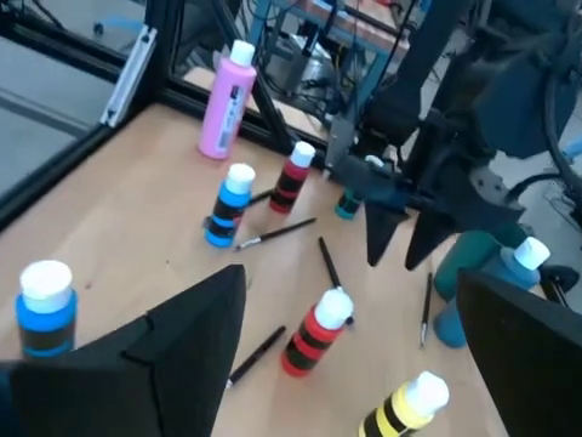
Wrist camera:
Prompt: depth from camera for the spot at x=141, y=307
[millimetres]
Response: 373 millimetres

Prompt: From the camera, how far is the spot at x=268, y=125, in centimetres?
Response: 63.3 centimetres

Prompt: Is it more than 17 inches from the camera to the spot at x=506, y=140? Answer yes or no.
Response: no

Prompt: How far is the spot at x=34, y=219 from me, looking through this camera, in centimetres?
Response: 40.4 centimetres

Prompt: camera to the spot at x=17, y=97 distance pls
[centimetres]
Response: 184.6 centimetres

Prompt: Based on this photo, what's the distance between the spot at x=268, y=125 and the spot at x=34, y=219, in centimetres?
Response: 34.9 centimetres

